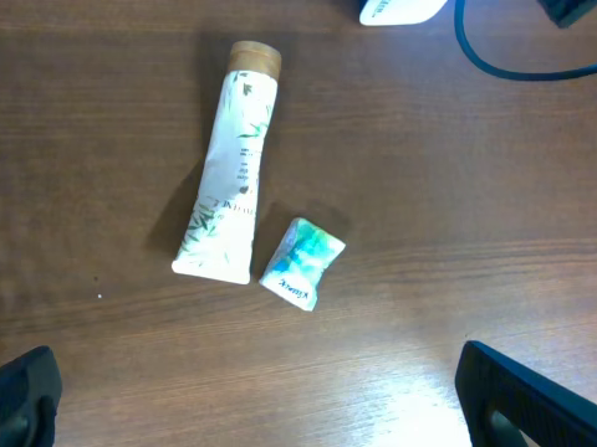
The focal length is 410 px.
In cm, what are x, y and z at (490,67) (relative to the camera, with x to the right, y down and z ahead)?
(22.0, -18.0, 48.4)

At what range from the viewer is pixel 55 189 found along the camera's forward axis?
338 millimetres

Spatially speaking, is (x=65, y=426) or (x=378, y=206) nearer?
(x=65, y=426)

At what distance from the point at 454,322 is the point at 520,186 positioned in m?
0.176

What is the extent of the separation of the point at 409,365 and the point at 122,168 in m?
0.350

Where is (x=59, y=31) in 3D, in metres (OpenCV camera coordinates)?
(-0.216, -0.174, 0.345)

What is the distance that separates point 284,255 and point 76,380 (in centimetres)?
21.4

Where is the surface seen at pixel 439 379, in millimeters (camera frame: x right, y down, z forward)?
(150, 167, 444)

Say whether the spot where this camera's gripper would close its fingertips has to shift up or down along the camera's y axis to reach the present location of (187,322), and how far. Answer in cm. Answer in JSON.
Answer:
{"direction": "down", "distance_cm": 5.8}

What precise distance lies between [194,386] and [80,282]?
141mm

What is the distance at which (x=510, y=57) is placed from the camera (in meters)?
0.493

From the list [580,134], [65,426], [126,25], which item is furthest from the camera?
[580,134]

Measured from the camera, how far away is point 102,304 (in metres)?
0.345

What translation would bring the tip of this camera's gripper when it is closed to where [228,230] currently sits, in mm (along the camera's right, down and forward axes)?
(-52, -28, 253)

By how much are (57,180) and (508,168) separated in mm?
475

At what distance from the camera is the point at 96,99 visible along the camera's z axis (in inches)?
13.85

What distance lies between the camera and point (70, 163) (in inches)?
13.48

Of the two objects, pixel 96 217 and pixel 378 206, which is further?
pixel 378 206

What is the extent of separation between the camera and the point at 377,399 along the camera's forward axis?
42.1 centimetres

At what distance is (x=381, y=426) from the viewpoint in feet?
1.381

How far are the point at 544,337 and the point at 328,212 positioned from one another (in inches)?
11.71

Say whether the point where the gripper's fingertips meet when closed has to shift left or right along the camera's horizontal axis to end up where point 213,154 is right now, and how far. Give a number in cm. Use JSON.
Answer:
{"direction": "left", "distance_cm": 6.7}

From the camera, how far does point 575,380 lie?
49.8 centimetres

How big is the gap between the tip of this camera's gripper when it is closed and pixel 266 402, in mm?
323

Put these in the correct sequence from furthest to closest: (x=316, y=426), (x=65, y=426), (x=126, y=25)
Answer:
(x=316, y=426), (x=126, y=25), (x=65, y=426)

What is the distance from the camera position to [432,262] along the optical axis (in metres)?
0.448

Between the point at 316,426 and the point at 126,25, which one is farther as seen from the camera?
the point at 316,426
